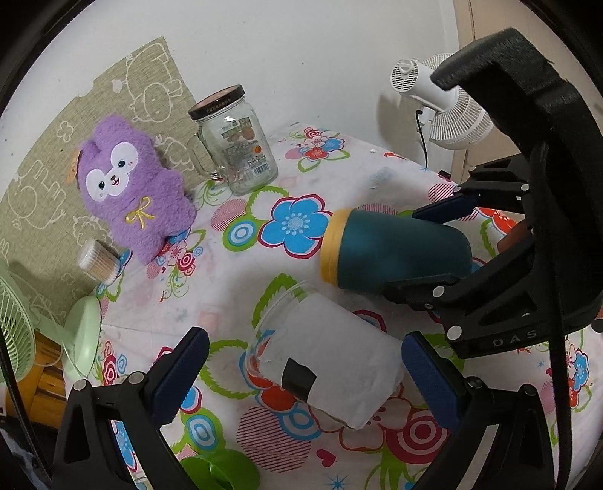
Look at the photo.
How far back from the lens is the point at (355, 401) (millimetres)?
The point at (355, 401) sits about 97 mm away.
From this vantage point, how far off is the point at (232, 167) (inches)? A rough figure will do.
The camera is 10 in from the point at (232, 167).
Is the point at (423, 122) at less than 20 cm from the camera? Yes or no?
No.
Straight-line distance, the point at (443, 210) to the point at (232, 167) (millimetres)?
I get 242 mm.
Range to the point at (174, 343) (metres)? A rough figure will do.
0.21 m, roughly.
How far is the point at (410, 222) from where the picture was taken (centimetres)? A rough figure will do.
Looks like 15 cm.
